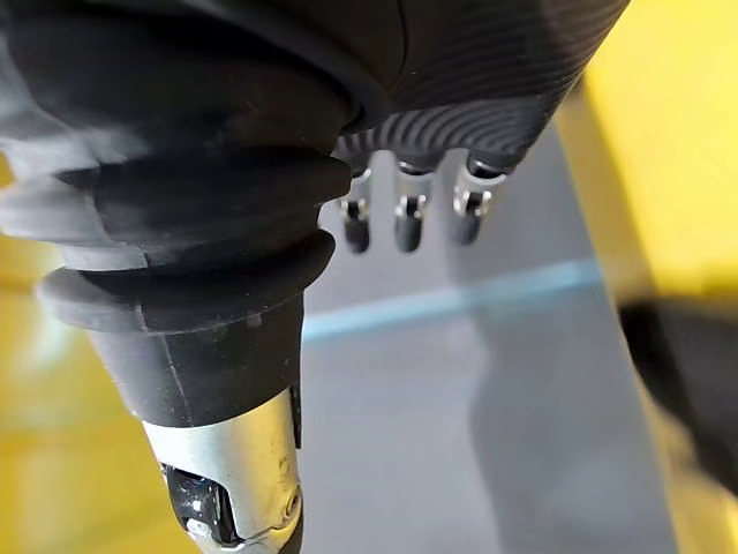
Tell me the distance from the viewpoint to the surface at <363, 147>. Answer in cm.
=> Approx. 10.4 cm.
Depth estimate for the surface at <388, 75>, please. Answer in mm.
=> Approx. 66 mm.
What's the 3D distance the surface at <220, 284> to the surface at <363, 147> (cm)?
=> Approx. 6.4 cm.
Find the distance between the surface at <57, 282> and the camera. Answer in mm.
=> Approx. 62 mm.
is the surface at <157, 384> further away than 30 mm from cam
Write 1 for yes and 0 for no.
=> 1
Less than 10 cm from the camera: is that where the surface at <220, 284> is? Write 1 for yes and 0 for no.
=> 1
